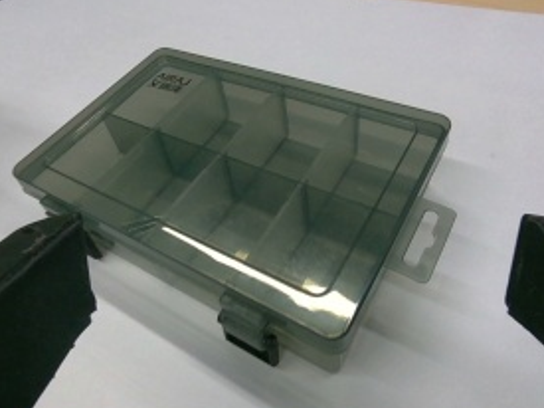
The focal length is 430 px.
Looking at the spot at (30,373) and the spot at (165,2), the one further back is the spot at (165,2).
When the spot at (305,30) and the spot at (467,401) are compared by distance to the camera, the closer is the spot at (467,401).
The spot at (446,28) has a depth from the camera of 14 inches.
